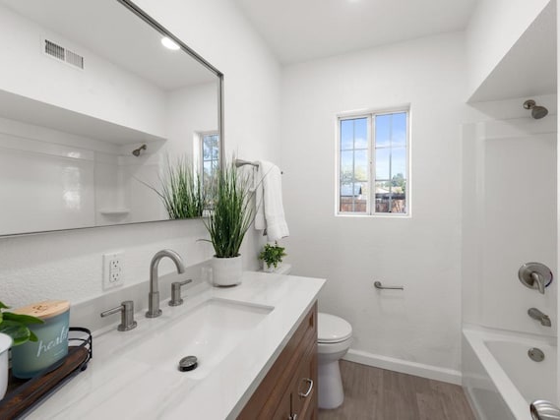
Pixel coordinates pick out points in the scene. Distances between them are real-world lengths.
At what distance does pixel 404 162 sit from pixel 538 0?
3.98ft

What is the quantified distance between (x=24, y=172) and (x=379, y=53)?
232 centimetres

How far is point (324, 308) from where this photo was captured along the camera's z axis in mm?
2264

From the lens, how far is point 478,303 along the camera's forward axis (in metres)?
1.85

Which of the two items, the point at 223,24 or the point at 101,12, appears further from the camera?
the point at 223,24

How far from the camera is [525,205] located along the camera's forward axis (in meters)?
1.77

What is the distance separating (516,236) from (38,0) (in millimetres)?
2666

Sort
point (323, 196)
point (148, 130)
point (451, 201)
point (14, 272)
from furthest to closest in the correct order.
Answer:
1. point (323, 196)
2. point (451, 201)
3. point (148, 130)
4. point (14, 272)

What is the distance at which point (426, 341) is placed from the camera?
196cm

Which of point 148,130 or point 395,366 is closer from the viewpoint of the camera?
point 148,130

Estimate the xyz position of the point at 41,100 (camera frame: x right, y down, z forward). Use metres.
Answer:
(-0.67, -0.31, 0.73)

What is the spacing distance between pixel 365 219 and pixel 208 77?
1534mm

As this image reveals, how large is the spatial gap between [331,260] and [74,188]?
6.10ft

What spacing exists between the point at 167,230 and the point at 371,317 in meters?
1.75

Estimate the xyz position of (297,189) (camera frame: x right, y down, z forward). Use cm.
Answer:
(16, -19, 233)

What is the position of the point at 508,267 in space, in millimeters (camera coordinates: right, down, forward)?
(1606, 401, 1799)

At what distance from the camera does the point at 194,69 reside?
1.31 m

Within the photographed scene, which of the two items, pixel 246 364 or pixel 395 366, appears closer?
pixel 246 364

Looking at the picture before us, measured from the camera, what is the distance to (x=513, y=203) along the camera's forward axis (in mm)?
1785

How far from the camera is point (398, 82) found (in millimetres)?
2012

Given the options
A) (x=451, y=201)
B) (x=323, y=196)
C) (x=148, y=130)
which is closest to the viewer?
(x=148, y=130)

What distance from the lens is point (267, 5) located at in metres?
1.69

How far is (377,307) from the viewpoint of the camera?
209cm
